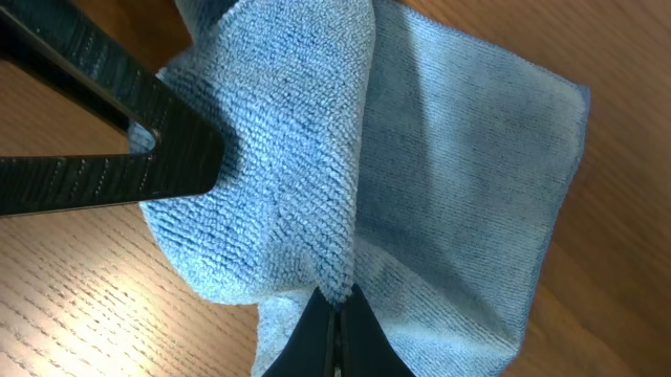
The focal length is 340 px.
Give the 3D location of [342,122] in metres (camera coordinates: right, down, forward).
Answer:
(0.003, -0.020, 0.103)

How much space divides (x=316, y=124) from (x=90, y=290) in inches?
5.89

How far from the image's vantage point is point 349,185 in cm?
9.7

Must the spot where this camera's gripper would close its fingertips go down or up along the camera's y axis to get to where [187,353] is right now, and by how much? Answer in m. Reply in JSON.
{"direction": "down", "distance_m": 0.050}

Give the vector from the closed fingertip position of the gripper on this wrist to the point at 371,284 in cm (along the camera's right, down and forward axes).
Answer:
(1.9, 1.3, 7.2)

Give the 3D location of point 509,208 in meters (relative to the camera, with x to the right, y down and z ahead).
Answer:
(0.100, 0.012, 0.191)

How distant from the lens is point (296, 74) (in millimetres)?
108

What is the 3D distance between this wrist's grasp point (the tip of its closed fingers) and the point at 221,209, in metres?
0.043

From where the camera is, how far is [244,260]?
0.322 feet

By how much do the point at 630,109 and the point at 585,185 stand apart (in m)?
0.059

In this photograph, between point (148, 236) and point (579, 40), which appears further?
point (579, 40)

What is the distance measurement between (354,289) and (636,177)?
0.222 metres

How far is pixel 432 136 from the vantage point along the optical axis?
187 millimetres

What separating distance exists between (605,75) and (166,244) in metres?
0.260

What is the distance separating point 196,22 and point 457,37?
0.139m

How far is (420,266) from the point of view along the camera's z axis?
181mm

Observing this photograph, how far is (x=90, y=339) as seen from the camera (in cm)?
16.6

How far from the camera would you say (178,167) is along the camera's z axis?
0.275 ft

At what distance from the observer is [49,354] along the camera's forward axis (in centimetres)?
16.3

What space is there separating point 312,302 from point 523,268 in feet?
0.521

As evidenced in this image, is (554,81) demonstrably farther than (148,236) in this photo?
Yes

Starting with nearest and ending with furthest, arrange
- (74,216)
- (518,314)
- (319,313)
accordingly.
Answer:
(319,313), (74,216), (518,314)

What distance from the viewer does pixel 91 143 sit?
0.555ft

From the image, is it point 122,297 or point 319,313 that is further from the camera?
point 122,297

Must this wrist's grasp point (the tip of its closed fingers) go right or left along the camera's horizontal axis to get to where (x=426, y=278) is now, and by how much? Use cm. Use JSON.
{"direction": "right", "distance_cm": 4.9}

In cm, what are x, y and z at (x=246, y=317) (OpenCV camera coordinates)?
(-4.4, 6.8, 17.6)

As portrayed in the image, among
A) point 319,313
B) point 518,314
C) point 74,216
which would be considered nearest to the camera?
point 319,313
